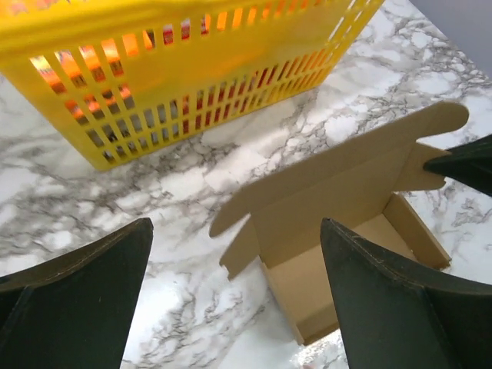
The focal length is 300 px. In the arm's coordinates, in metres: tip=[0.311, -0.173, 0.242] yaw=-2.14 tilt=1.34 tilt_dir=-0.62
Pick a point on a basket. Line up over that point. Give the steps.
Basket: at (131, 77)
Spot straight below the gripper: (207, 290)
Error right in the image ≈ -0.082 m
Error up in the image ≈ 0.149 m
Image right, in the arm's axes = (cos(yaw), sin(yaw)) = (cos(-2.14), sin(-2.14)) = (-0.539, -0.842)
Image up, in the arm's axes = (-sin(yaw), cos(yaw)) = (0.842, -0.539)
Move = error right × image right + error up × image up = -0.082 × (-0.539, -0.842) + 0.149 × (0.842, -0.539) = (0.170, -0.011) m
New position = tip + move = (0.311, -0.173) + (0.170, -0.011) = (0.481, -0.184) m
Distance to move = √(0.170² + (-0.011)²) = 0.170 m
Lined up before the move (within 0.02 m)? 0.170 ≥ 0.02, so no
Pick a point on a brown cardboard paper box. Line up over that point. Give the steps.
Brown cardboard paper box: at (346, 184)
Spot straight below the gripper: (207, 290)
Error right in the image ≈ 0.119 m
Error up in the image ≈ 0.081 m
Image right, in the arm's axes = (cos(yaw), sin(yaw)) = (cos(-2.14), sin(-2.14)) = (-0.539, -0.842)
Image up, in the arm's axes = (-sin(yaw), cos(yaw)) = (0.842, -0.539)
Move = error right × image right + error up × image up = 0.119 × (-0.539, -0.842) + 0.081 × (0.842, -0.539) = (0.004, -0.144) m
New position = tip + move = (0.311, -0.173) + (0.004, -0.144) = (0.315, -0.317) m
Distance to move = √(0.004² + (-0.144)²) = 0.144 m
Lined up before the move (within 0.02 m)? 0.144 ≥ 0.02, so no
